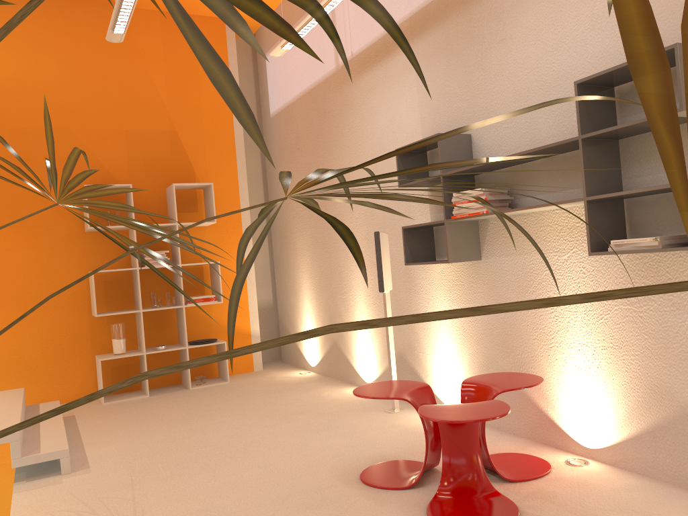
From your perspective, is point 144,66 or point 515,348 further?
point 144,66

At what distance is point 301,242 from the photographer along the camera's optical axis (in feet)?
20.3

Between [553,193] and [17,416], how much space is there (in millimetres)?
3542

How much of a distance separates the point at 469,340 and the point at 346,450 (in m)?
1.06

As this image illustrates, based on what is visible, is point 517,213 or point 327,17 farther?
point 517,213

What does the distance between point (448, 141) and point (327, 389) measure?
2.61 m

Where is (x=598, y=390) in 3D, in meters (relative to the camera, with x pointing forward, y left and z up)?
(3.00, -1.28, -0.67)

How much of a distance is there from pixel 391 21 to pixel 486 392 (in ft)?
7.73

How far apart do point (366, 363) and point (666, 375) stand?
2786 millimetres

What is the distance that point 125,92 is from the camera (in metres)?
5.96

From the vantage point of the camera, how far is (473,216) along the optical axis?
3.37 metres

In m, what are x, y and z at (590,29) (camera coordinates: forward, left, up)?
(2.88, -1.19, 1.11)

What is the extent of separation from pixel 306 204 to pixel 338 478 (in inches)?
95.2

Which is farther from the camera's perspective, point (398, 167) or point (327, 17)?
point (398, 167)

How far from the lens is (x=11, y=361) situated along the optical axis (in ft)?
17.8

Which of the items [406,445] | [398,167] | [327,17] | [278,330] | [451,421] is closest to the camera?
[327,17]

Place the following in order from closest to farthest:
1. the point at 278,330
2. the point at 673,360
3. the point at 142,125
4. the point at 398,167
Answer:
the point at 673,360
the point at 398,167
the point at 142,125
the point at 278,330

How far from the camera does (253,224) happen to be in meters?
1.31

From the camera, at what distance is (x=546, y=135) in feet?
10.4

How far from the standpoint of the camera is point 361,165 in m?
1.05

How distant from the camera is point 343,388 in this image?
17.3 feet

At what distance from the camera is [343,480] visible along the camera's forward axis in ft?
10.0

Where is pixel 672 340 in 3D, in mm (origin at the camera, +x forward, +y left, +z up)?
(2625, -1449, -366)
